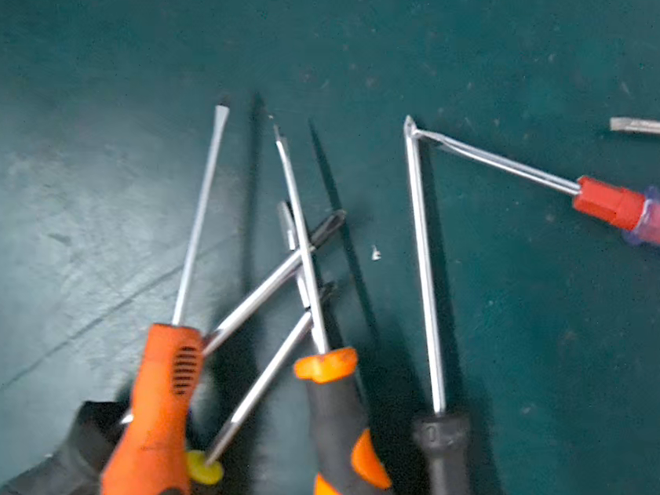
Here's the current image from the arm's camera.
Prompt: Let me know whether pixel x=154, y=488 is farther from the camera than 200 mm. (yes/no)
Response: no

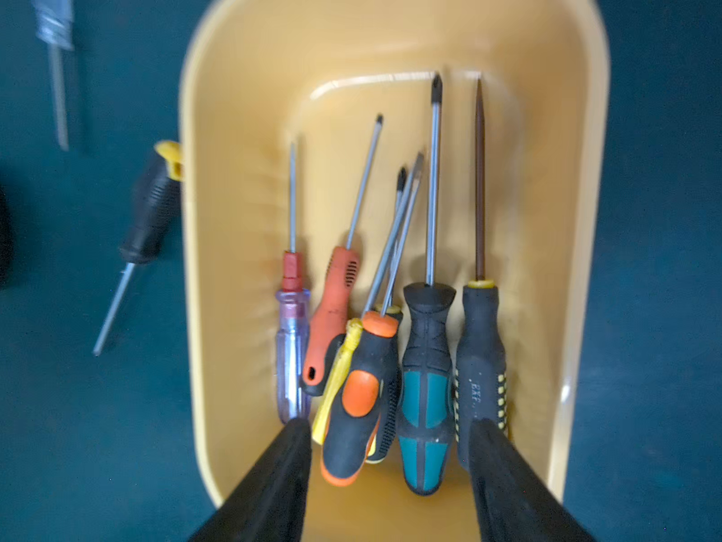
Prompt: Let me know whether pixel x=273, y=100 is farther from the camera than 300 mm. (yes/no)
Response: no

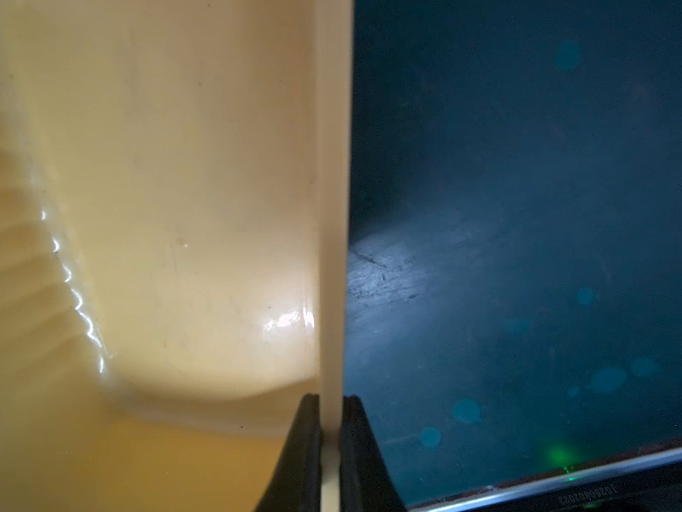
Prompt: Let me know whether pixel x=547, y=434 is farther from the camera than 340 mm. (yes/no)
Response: no

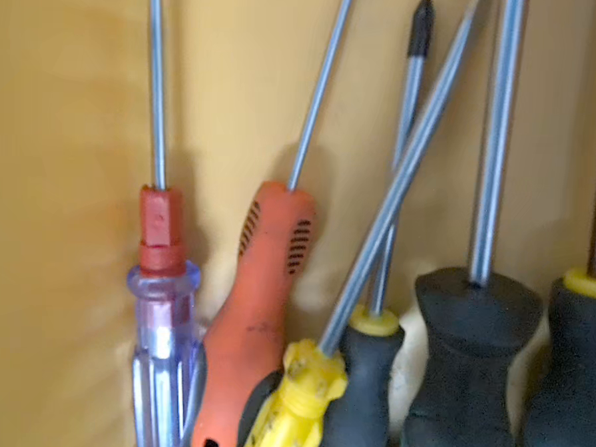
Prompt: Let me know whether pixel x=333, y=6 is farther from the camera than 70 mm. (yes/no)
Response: yes

